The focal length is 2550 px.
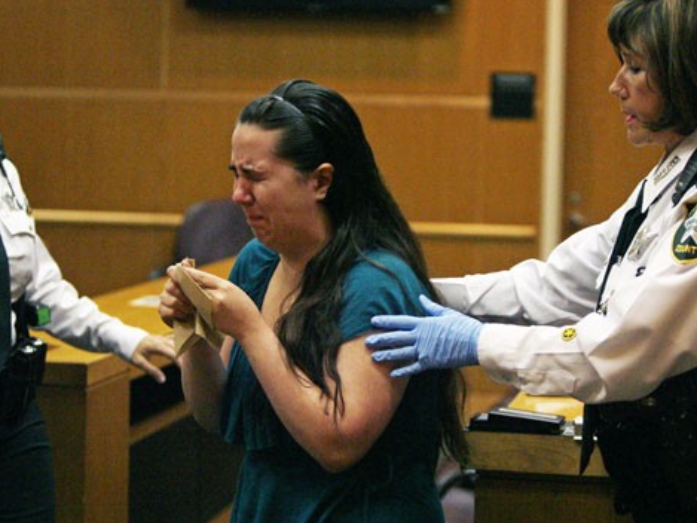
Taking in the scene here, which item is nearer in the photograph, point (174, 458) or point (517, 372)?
point (517, 372)

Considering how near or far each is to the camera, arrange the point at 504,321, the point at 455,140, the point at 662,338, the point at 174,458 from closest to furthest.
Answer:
the point at 662,338
the point at 504,321
the point at 174,458
the point at 455,140

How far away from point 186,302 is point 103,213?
9977 mm

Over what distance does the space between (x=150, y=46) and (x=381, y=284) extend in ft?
32.1

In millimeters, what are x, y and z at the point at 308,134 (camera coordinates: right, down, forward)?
(-62, -195, 3912)

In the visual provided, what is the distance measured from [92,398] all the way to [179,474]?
170 cm

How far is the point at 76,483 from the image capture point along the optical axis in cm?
684

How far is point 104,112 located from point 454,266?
6.94ft

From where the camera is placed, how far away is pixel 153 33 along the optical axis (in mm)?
13513

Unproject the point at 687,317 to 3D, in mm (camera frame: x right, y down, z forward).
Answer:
(477, 79, 3588)

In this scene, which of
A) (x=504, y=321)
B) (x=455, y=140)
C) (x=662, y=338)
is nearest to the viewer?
(x=662, y=338)

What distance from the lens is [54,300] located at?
6.03 m

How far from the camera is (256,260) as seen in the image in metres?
4.30

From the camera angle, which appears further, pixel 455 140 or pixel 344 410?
pixel 455 140

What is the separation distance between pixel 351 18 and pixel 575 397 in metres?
9.39

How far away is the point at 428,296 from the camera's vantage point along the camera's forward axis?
414 cm

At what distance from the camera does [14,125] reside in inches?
547

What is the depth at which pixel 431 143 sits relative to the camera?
13120 mm

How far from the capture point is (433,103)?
13064mm

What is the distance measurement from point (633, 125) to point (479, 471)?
140cm

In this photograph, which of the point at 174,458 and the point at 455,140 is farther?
the point at 455,140

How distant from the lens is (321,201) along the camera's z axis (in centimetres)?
399

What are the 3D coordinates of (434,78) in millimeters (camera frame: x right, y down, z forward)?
(441, -938, 13025)
